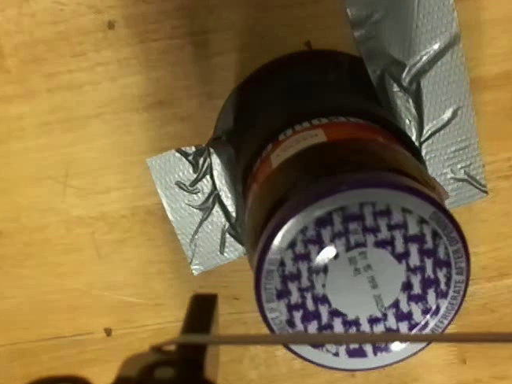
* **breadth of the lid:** 5.8 centimetres
